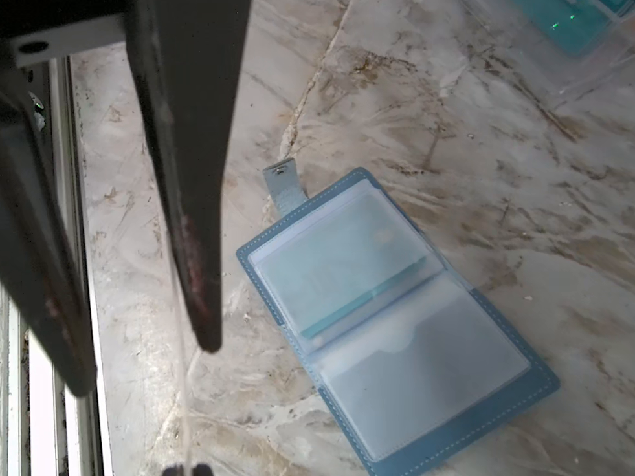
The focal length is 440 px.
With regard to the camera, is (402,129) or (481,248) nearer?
(481,248)

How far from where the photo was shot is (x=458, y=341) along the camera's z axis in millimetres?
265

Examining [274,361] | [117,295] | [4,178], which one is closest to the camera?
[4,178]

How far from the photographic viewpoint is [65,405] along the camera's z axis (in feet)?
0.881

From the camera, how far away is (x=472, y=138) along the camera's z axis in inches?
12.82

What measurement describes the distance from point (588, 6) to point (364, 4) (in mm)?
142

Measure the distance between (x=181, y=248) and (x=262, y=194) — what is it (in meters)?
0.246

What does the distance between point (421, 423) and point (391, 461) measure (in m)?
0.024

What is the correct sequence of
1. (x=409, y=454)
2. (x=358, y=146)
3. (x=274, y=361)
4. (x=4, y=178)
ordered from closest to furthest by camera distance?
1. (x=4, y=178)
2. (x=409, y=454)
3. (x=274, y=361)
4. (x=358, y=146)

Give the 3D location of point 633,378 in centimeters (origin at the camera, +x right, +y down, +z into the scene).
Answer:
(14.6, 6.5, 26.9)

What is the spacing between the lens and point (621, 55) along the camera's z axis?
329mm

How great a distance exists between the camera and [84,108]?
369mm

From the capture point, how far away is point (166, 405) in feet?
0.877

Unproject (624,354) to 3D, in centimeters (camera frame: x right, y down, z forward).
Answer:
(14.5, 5.5, 27.3)

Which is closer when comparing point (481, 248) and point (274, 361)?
point (274, 361)

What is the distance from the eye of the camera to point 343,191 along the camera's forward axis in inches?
12.15

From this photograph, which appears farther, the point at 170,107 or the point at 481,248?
the point at 481,248

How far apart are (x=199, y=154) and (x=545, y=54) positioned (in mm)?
319

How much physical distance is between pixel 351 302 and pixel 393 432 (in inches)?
2.68

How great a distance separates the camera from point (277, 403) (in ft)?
0.876

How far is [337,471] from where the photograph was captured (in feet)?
0.831

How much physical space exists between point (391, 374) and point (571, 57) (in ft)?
0.712

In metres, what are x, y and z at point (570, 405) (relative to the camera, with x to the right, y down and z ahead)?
(0.119, 0.079, 0.265)
